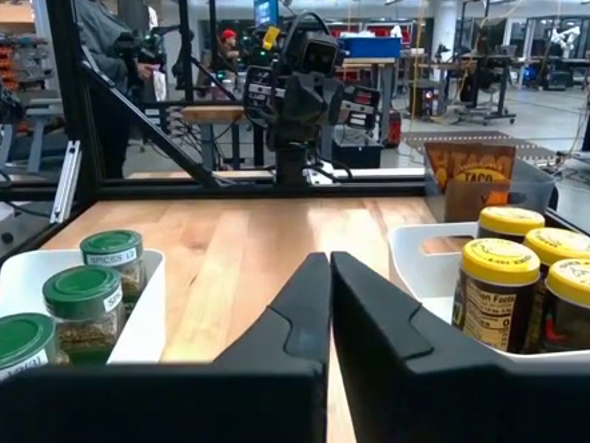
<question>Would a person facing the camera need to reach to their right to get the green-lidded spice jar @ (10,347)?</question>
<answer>yes</answer>
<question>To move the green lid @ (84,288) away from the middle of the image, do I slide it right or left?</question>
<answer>left</answer>
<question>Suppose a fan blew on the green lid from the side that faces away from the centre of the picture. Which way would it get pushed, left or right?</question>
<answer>right</answer>
